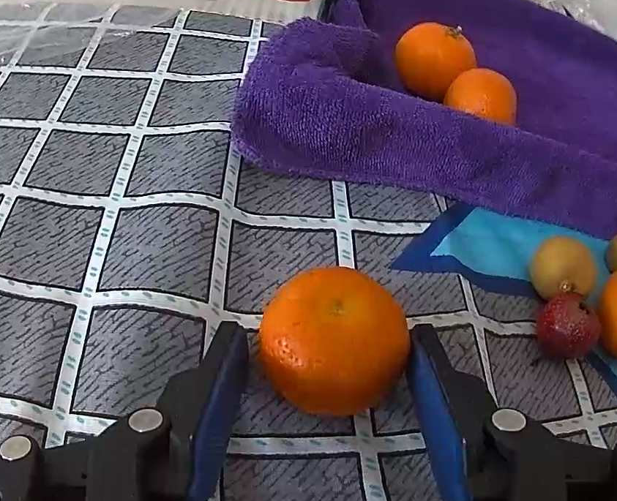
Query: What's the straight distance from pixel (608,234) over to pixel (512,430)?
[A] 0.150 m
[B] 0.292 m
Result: [A] 0.150 m
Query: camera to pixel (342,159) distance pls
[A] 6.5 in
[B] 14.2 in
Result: [A] 6.5 in
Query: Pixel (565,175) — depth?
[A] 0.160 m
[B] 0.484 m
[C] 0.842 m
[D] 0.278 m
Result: [A] 0.160 m
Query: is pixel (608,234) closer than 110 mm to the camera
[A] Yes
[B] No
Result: [B] No
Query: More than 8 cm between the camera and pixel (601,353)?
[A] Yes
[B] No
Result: [A] Yes
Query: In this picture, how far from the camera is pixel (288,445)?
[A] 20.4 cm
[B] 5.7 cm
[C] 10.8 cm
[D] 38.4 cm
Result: [C] 10.8 cm
